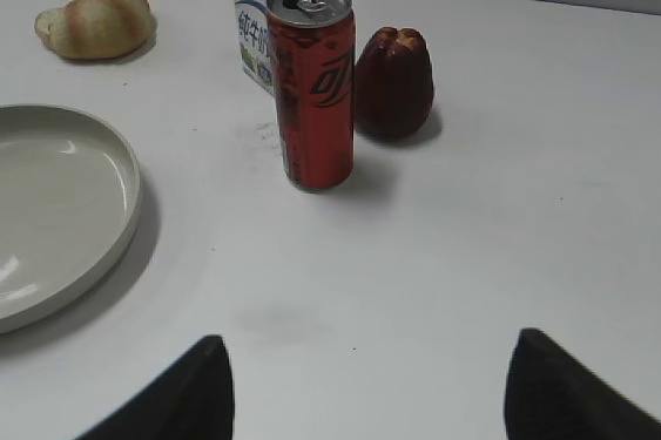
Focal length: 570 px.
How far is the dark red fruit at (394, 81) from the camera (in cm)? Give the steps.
Real size ~ 8.6 cm
Endpoints: (394, 27), (394, 141)
Apparent size = 141 - 27 = 114 px
Distance = focal length * real size / apparent size = 570 * 8.6 / 114 = 43.0 cm
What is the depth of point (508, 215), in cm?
43.6
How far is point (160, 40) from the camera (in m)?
0.567
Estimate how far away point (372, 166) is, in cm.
46.6
